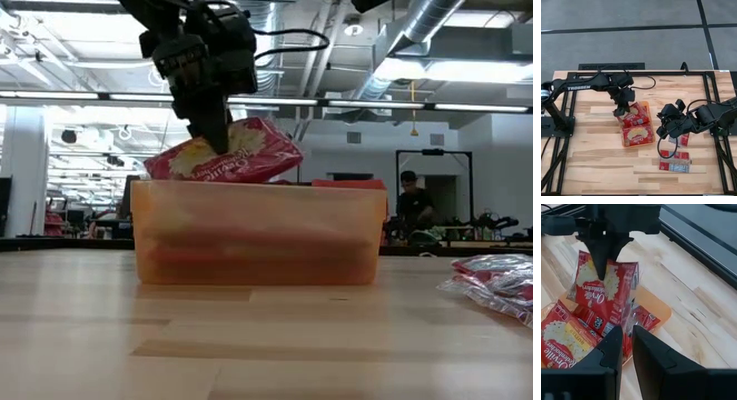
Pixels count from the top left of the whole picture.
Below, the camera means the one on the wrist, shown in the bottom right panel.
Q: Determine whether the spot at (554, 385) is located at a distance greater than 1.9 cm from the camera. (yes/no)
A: Yes
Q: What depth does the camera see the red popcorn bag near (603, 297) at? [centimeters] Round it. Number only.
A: 29
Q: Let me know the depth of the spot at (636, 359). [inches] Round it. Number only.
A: 4
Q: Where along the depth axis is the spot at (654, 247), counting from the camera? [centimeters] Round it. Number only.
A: 55
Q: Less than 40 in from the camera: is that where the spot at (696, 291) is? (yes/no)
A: Yes
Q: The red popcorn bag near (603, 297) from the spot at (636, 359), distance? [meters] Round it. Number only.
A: 0.21
